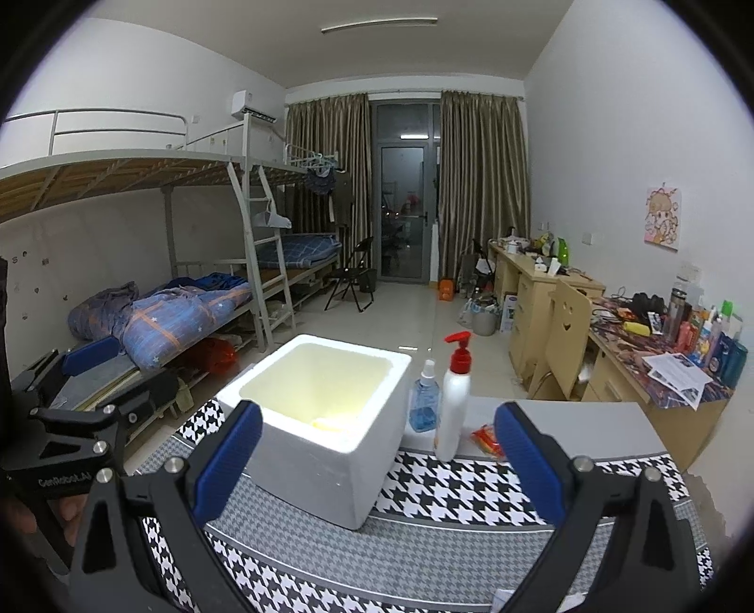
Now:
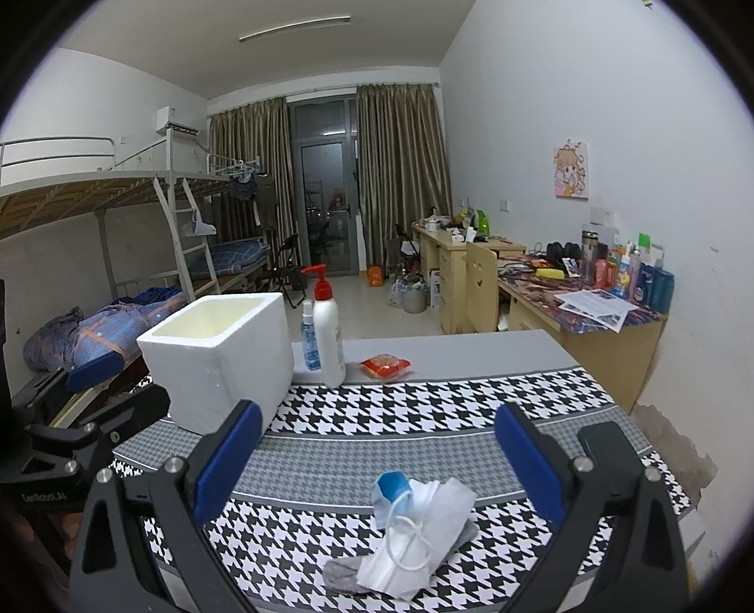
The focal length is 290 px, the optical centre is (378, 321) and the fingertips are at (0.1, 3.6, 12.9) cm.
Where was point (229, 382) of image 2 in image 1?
[354, 484]
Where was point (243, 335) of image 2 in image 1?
[374, 428]
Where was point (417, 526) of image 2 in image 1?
out of view
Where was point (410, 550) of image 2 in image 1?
out of view
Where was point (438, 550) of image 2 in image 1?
out of view
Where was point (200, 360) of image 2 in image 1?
[320, 457]
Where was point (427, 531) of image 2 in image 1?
out of view
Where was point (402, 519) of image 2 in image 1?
out of view
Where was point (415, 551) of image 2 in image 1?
out of view
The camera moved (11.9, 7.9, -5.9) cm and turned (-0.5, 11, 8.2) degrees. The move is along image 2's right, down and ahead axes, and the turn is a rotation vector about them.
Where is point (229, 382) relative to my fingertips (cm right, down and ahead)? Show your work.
Match in image 1: (354, 484)
Lens distortion: too large to triangulate
Estimated depth ≈ 28.0 cm
Right of the camera ≈ -16.2 cm
Down from the camera ≈ 6.7 cm
Offset = (right, down, depth) − fingertips = (-16.2, 6.7, 28.0) − (0.1, 3.6, 12.9) = (-16.3, 3.1, 15.1) cm
Between the fingers? no
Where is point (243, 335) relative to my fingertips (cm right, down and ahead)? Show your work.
Match in image 1: (374, 428)
Lens distortion: small
Corrected for the turn = (374, 428) rotated by (0.5, -11, -8.2) degrees = (333, 430)
Shift in y = 430 − 335 = 95 px
Pixels from centre = 430 − 321 = 109 px
Depth = (focal length × move down − pixels from centre × move ahead) / shift = (290 × 7.9 − 109 × (-5.9)) / 95 = (2291 − (-643.1)) / 95 = 2934.1 / 95 = 30.9 cm
Right of the camera ≈ -15.6 cm
Down from the camera ≈ 1.7 cm
Offset = (right, down, depth) − fingertips = (-15.6, 1.7, 30.9) − (0.1, 3.6, 12.9) = (-15.7, -1.9, 18.0) cm
Between the fingers? no
